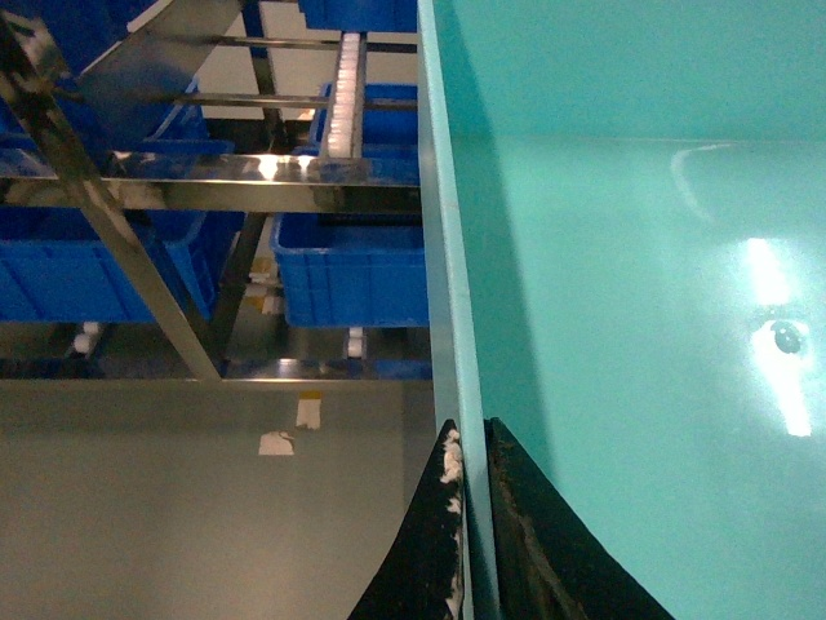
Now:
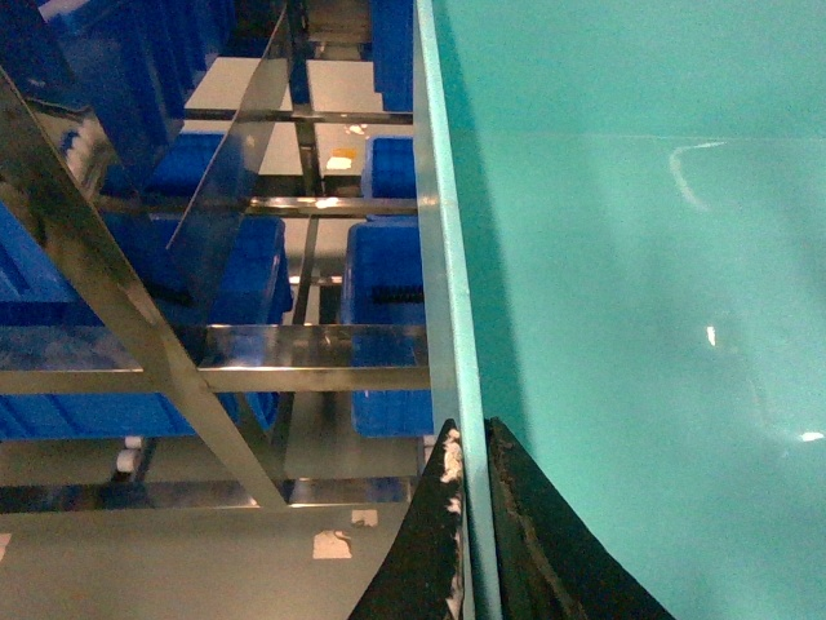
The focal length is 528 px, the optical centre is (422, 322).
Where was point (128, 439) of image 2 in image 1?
[86, 325]
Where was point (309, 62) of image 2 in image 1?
[263, 4]
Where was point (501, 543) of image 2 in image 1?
on the gripper
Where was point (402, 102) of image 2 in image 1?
[322, 21]
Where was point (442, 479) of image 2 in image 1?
on the gripper
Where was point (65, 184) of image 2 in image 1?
out of view
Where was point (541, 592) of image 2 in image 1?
on the gripper
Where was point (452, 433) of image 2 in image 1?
on the gripper
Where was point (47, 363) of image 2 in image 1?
out of view
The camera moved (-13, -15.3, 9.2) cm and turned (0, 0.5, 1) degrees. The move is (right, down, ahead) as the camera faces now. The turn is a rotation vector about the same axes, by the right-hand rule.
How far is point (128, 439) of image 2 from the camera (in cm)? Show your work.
In image 1: (86, 325)
Lens distortion: small
With the camera's turn undone = (86, 325) rotated by (0, -0.5, -1) degrees = (80, 331)
Parallax in y = 331 − 439 = -108 px
Pixels from centre = 331 − 322 = 9 px
Depth = (focal length × move down − pixels from centre × move ahead) ÷ parallax = (528 × (-15.3) − 9 × 9.2) ÷ (-108) = (-8078.4 − 82.8) ÷ (-108) = -8161.2 ÷ (-108) = 75.6 cm
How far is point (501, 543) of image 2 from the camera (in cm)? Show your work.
In image 1: it moves with the camera, so can't triangulate
Estimated depth ≈ 8.3 cm
